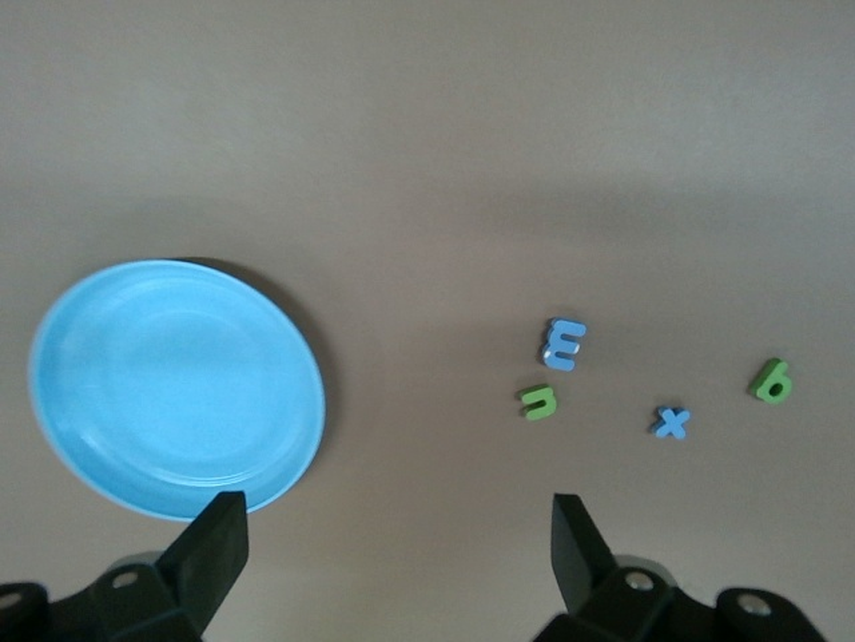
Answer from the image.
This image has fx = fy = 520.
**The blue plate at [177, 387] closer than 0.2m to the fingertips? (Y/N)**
N.

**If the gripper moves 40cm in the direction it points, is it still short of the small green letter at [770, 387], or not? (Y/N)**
N.

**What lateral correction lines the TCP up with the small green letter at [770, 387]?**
Right: 26.7cm.

